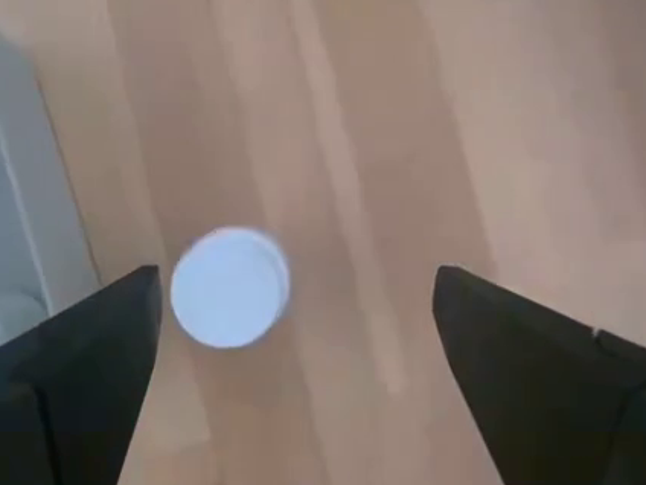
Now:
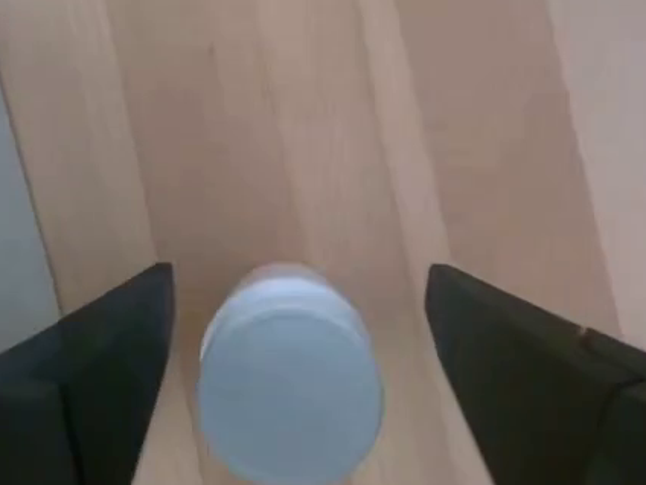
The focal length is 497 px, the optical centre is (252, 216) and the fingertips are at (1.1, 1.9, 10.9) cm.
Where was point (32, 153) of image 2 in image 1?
[74, 167]
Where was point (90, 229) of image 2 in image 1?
[117, 226]
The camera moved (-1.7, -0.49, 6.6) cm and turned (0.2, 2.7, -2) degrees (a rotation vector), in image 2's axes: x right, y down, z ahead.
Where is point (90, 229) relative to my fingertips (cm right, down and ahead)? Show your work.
Match in image 1: (117, 226)
Lens distortion: small
Without the rotation = (117, 226) rotated by (-0.2, -2.7, 2) degrees = (91, 223)
Shift in y = 223 - 229 = -6 px, too small to triangulate
Estimated depth ≈ 16.9 cm
Right of the camera = (x - centre x) × depth / focal length = (90 - 252) × 16.9 / 497 = -5.5 cm
Down from the camera = (y - centre y) × depth / focal length = (229 - 216) × 16.9 / 497 = 0.4 cm
Offset = (right, down, depth) - fingertips = (-5.5, 0.4, 16.9) - (1.1, 1.9, 10.9) = (-6.6, -1.5, 6.0) cm
If I closed now, would that point be between the fingertips? no
